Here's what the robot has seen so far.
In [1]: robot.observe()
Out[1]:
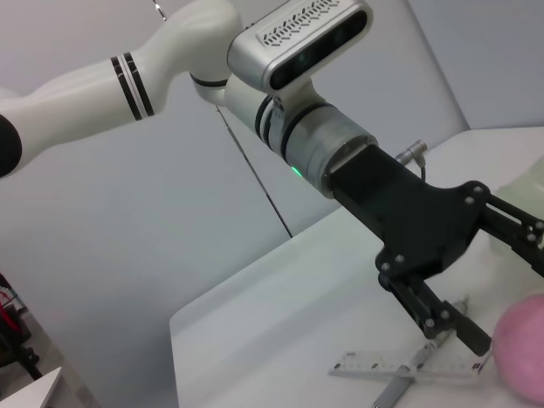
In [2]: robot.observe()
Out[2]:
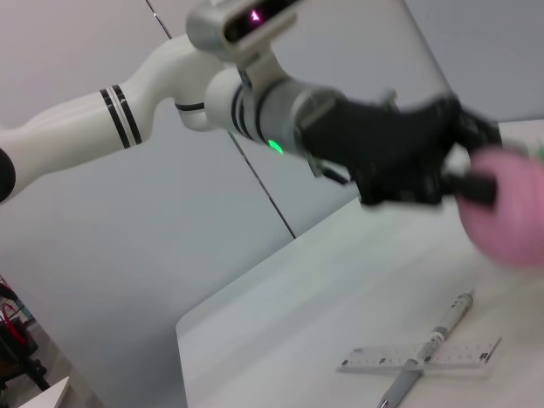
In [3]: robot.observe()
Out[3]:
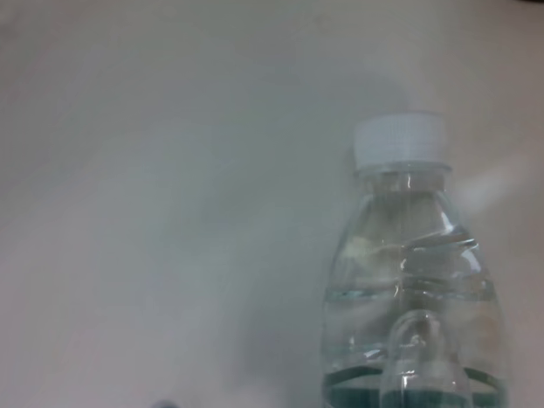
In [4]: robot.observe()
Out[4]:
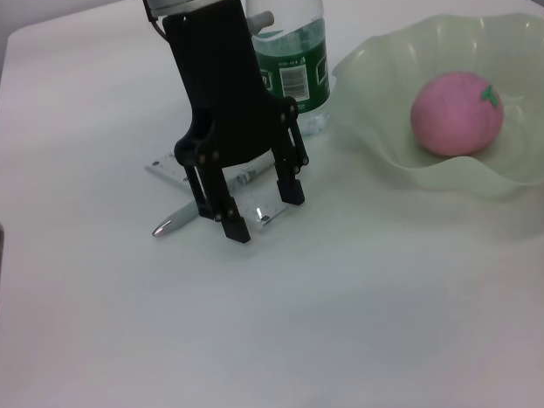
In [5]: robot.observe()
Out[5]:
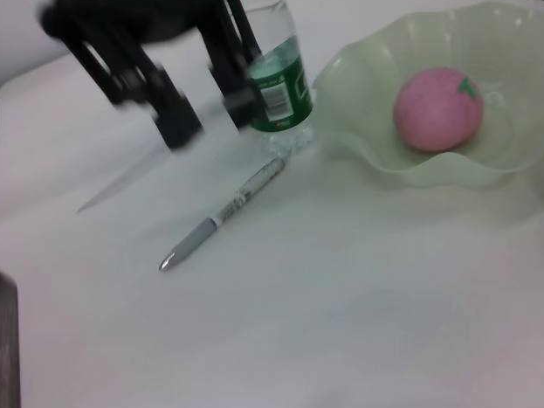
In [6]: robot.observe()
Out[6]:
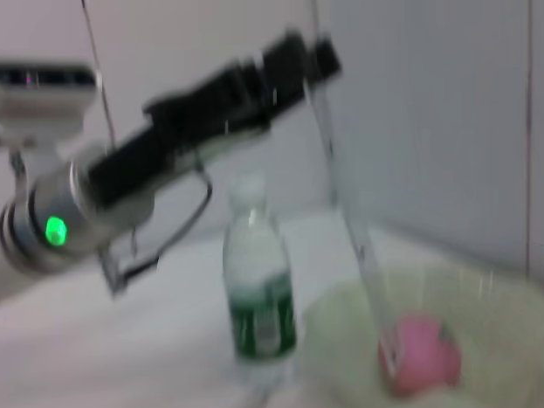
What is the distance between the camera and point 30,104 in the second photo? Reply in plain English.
Depth: 0.767 metres.

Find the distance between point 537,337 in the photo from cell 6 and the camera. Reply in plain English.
About 0.437 metres from the camera.

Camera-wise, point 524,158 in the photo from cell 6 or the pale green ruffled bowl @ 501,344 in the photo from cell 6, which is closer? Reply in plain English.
The nearer one is the pale green ruffled bowl @ 501,344 in the photo from cell 6.

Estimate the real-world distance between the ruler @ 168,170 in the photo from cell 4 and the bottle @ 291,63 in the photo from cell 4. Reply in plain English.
About 0.138 metres, straight-line.

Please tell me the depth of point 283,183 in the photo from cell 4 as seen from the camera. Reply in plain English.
Estimated at 0.376 metres.

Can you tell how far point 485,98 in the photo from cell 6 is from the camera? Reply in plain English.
Around 0.608 metres.

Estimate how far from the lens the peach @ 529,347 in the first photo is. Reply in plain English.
0.306 metres or so.

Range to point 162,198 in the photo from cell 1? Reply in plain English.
Around 0.823 metres.

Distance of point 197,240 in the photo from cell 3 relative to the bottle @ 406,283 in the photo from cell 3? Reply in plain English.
Straight line: 0.085 metres.

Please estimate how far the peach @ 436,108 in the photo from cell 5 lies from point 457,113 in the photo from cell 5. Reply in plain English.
Close to 0.015 metres.

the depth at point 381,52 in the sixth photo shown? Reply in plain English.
It's about 0.757 metres away.

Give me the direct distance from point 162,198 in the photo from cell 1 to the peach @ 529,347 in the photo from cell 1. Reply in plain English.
I'd say 0.614 metres.

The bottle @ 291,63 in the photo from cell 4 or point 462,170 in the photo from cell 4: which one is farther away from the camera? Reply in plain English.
Probably the bottle @ 291,63 in the photo from cell 4.

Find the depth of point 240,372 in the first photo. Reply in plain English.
Approximately 0.549 metres.

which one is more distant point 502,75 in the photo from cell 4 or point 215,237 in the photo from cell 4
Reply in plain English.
That's point 502,75 in the photo from cell 4.

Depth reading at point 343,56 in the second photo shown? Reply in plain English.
Around 0.871 metres.

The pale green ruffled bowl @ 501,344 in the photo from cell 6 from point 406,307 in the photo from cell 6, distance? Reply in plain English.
Estimated: 0.091 metres.

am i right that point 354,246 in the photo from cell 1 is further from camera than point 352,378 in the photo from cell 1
Yep.

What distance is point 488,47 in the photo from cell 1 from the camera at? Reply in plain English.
0.763 metres.

